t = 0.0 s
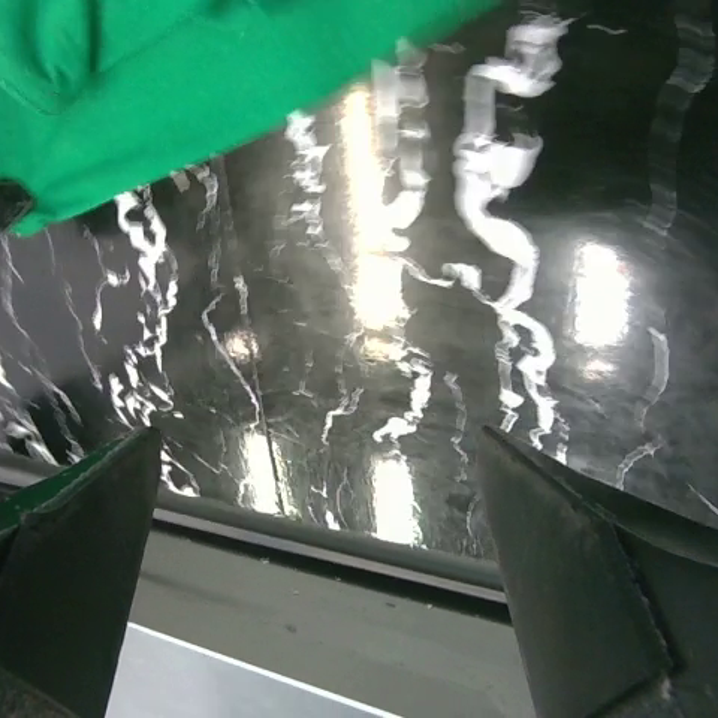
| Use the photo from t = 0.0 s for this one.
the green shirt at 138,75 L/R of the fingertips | left |
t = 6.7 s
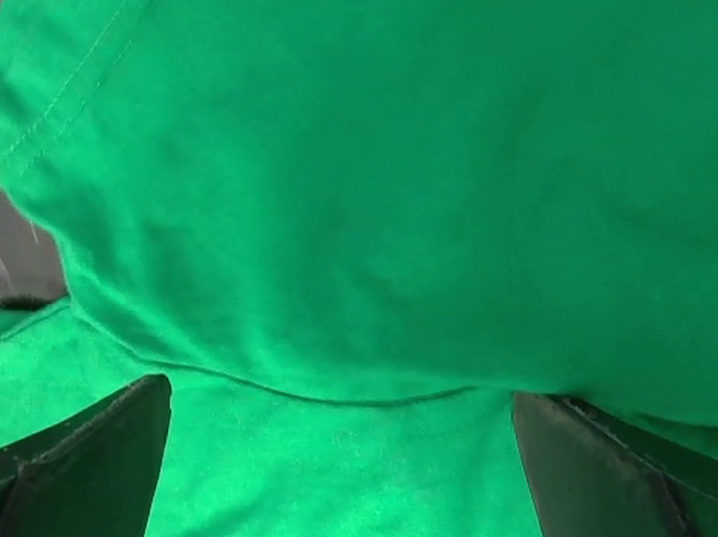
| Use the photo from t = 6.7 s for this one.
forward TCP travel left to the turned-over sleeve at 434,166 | 2.4 centimetres |
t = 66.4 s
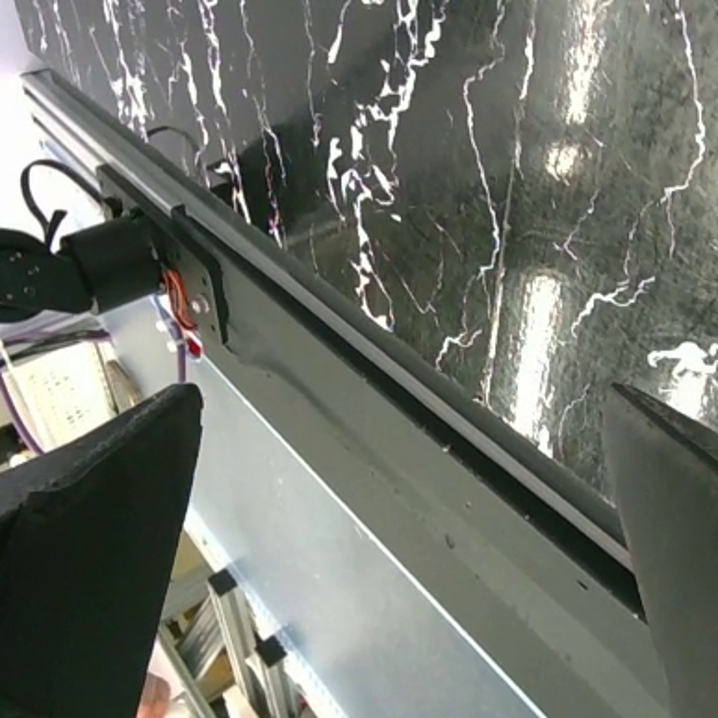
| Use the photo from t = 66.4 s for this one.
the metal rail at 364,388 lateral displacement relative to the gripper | left: 2.1 centimetres |
